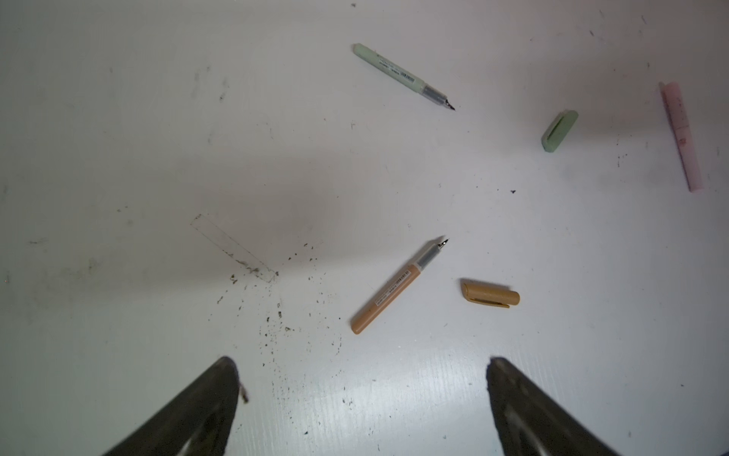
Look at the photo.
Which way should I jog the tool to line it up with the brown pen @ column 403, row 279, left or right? right
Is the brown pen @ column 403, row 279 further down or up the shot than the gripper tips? up
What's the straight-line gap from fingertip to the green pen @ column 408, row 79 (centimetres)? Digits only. 27
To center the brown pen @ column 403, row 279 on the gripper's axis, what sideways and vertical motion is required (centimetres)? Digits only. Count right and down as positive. (4, 6)
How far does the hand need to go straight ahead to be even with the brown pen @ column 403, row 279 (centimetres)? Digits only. 13
